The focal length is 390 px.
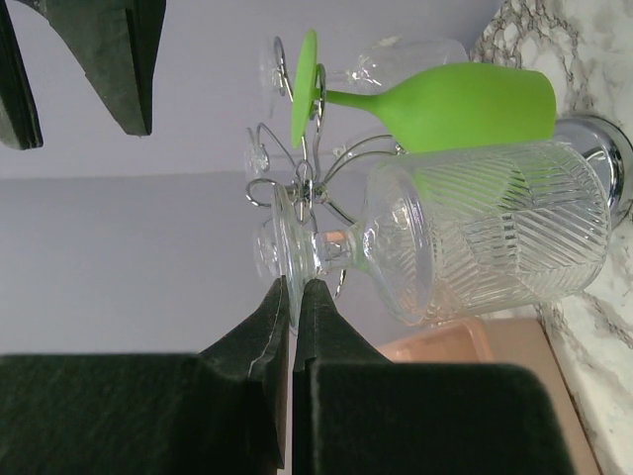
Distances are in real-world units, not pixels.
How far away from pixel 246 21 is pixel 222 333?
457 millimetres

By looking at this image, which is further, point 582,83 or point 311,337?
point 582,83

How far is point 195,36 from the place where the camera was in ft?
1.640

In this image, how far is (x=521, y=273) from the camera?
0.132 m

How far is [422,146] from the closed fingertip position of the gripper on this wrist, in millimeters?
167

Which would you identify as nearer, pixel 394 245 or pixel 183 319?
pixel 394 245

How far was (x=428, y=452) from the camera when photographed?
0.096 ft

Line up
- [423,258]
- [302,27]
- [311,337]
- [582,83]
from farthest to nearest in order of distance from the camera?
1. [302,27]
2. [582,83]
3. [423,258]
4. [311,337]

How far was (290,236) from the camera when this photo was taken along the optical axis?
151 millimetres

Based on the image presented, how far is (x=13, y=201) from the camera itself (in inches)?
24.96

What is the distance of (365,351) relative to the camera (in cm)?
8.1

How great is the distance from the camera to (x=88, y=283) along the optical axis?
0.606 metres

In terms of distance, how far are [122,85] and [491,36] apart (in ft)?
1.718

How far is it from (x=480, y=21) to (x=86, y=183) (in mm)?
689

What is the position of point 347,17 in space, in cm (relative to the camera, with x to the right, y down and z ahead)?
(3.9, -30.4, 52.1)

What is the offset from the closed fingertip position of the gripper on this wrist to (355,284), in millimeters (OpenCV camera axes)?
(75, 61, 582)

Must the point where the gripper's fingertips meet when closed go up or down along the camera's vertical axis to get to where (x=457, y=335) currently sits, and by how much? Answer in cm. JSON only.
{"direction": "down", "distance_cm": 8.9}

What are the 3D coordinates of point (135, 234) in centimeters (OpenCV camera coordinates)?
(-31.6, -1.4, 66.2)

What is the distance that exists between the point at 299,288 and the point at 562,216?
0.093 meters

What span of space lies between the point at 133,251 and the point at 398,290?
613 millimetres

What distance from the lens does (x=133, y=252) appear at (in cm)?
64.6

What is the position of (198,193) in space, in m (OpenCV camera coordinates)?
(-0.228, -0.092, 0.728)

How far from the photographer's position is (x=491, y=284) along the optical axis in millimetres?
130

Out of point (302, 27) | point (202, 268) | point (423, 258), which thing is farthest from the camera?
point (202, 268)

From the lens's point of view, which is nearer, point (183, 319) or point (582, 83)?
point (582, 83)

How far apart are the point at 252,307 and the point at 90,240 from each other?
11.41 inches

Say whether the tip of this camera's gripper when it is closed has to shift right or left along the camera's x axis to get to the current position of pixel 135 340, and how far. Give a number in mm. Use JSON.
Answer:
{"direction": "left", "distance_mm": 273}
